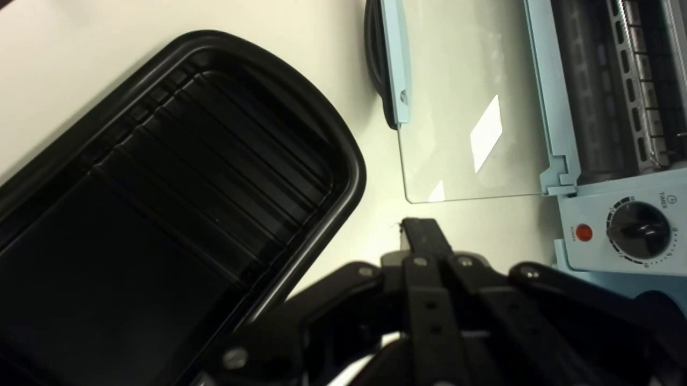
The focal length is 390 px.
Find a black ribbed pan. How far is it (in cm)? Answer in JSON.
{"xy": [96, 268], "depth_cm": 23.0}
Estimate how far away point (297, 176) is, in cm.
27.5
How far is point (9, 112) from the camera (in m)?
0.230
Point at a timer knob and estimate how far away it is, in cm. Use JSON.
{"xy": [639, 230], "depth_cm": 25.3}
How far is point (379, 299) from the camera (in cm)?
12.1
